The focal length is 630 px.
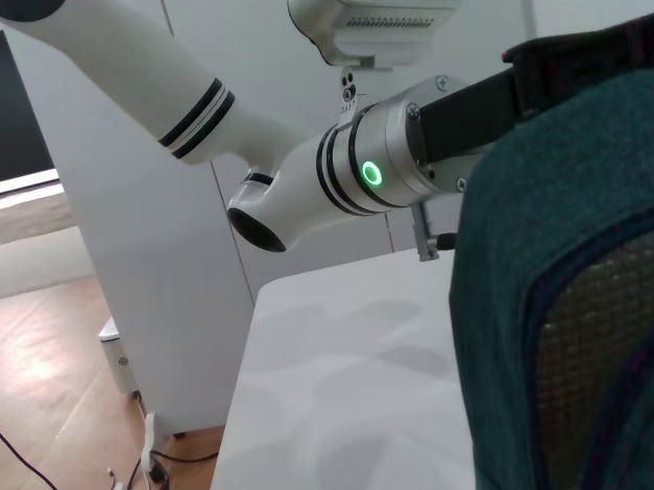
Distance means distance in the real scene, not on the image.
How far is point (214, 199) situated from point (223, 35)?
35.9 centimetres

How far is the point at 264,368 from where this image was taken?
1.627 feet

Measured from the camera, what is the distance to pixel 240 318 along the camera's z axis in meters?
1.557

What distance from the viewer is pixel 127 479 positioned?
170.6 centimetres

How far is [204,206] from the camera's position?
1.469 meters

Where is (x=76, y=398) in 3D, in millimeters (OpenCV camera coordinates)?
(-861, 530, 2202)

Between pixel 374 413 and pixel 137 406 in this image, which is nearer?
pixel 374 413

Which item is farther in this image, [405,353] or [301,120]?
[301,120]

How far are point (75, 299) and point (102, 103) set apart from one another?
6.649ft

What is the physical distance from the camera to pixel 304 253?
1510 mm

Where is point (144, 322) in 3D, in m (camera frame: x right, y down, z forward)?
(-0.453, 0.193, 1.579)

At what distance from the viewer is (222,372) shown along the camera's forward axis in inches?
63.42

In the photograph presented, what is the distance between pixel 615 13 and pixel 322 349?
0.770 metres

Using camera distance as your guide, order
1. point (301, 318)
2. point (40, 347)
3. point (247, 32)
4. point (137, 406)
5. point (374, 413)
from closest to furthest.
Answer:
point (374, 413) → point (301, 318) → point (247, 32) → point (137, 406) → point (40, 347)

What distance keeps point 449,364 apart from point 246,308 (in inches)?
44.91

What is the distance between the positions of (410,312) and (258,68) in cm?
98.8

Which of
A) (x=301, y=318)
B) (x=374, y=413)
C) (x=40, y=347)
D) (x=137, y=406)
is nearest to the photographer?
(x=374, y=413)

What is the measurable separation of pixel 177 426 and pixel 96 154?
73.0 cm

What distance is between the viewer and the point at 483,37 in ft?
4.417

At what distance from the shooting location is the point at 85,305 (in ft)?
10.112

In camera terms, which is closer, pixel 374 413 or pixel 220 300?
pixel 374 413

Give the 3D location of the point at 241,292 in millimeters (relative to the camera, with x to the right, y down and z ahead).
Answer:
(-208, 115, 1533)

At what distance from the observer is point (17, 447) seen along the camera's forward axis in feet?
6.474
